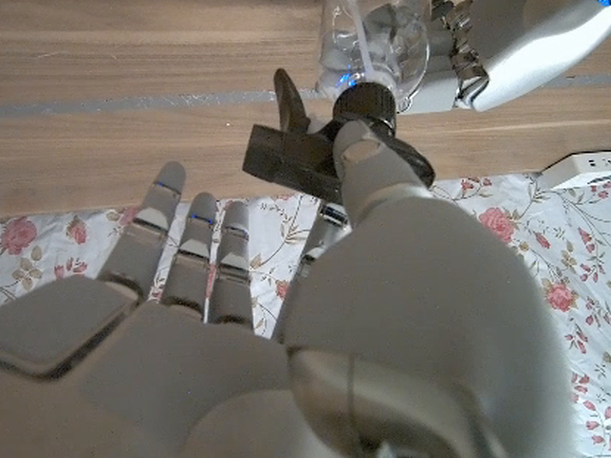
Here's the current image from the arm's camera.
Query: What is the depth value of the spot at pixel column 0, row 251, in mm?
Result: 512 millimeters
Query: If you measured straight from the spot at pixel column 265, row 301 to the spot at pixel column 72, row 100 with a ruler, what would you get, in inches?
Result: 16.1 inches
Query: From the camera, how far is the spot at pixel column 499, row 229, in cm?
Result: 76.4 centimeters
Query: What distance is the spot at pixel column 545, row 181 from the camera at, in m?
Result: 0.828 meters
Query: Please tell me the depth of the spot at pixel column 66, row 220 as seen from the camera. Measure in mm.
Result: 551 millimeters
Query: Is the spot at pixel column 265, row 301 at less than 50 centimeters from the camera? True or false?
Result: False
